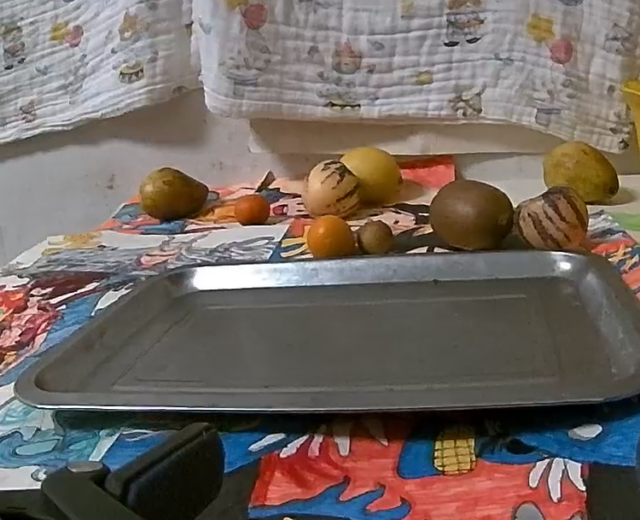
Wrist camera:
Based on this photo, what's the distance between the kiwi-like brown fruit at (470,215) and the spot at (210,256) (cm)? 20.8 cm
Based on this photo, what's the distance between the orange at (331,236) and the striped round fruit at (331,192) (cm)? 11.2 cm
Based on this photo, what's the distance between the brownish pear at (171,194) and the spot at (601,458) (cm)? 51.9 cm
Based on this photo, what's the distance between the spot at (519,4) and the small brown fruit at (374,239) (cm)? 29.4 cm
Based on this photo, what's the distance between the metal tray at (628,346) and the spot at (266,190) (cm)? 49.8 cm
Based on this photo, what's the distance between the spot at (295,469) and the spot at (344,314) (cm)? 15.2 cm
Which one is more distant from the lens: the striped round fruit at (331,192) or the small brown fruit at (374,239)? the striped round fruit
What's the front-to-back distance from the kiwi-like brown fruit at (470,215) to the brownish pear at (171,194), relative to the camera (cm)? 20.3 cm
